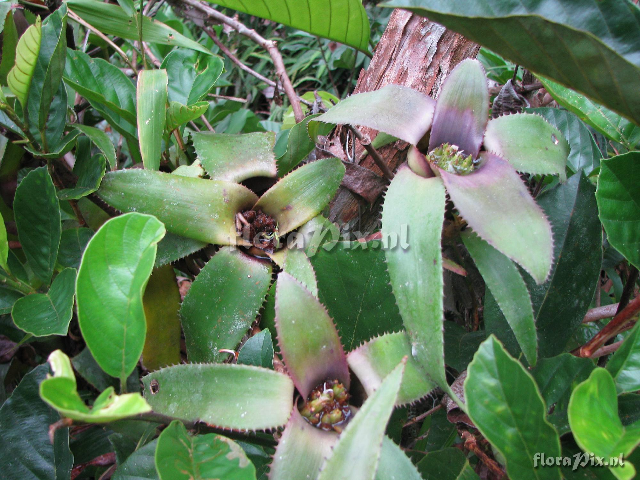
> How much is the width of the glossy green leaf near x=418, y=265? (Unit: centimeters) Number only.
5.8
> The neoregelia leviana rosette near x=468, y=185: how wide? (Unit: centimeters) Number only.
38.2
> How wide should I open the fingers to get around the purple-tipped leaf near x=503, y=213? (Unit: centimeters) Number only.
7.0
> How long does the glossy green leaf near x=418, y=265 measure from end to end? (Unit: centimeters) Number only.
23.8
